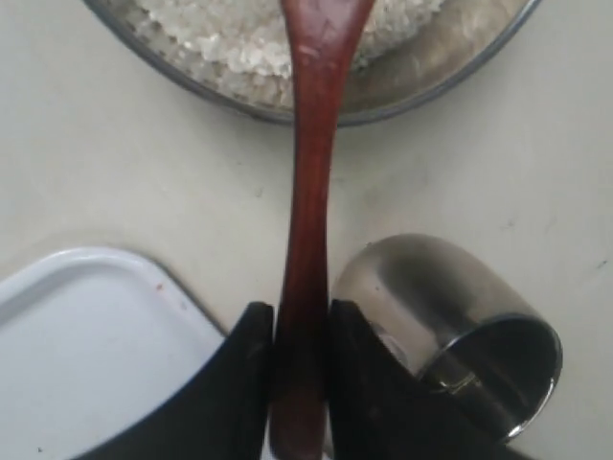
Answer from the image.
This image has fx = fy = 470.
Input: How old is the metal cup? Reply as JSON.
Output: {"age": null, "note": "can't tell from the photo"}
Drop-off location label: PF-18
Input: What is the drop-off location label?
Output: The drop-off location label is PF-18.
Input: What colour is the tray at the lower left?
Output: White
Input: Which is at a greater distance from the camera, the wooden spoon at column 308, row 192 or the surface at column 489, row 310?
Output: The surface at column 489, row 310.
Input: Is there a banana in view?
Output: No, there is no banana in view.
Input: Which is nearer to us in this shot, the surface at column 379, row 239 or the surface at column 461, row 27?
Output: The surface at column 461, row 27.
